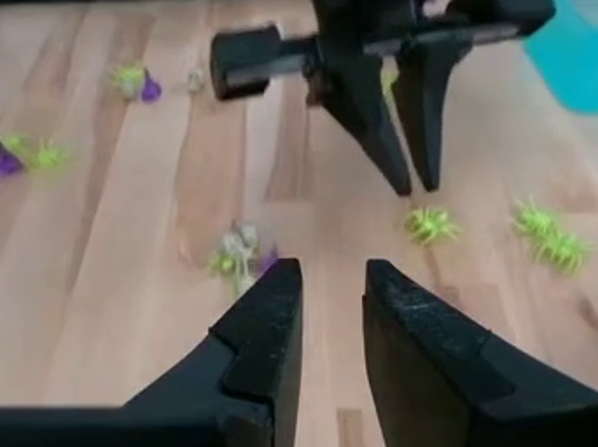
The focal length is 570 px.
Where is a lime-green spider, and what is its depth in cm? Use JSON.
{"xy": [429, 224], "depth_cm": 32.0}
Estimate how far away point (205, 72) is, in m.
0.444
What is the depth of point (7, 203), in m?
0.341
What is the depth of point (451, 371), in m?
0.067
